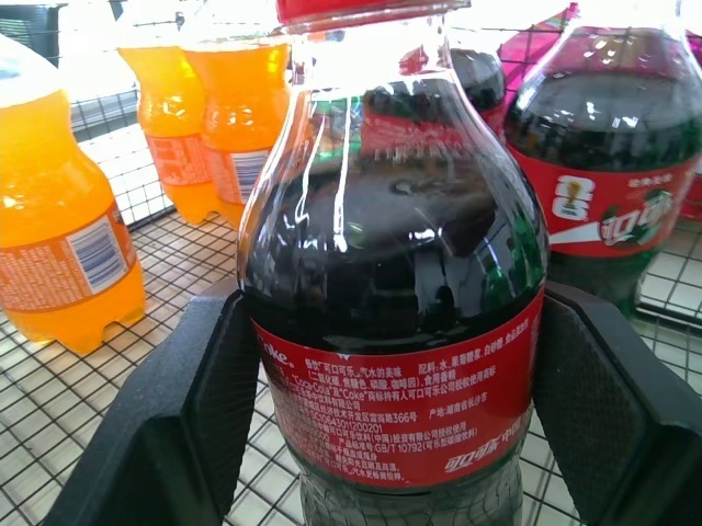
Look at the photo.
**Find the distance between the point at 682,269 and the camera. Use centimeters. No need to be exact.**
The camera is 23 centimeters from the point at 682,269.

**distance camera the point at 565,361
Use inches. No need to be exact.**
3 inches from the camera.

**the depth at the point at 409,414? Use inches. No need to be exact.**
Close to 3 inches.

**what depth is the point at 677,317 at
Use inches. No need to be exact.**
Roughly 8 inches from the viewpoint.

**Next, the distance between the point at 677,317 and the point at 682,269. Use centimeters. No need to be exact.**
roughly 4 centimeters

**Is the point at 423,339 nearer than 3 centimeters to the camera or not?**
Nope

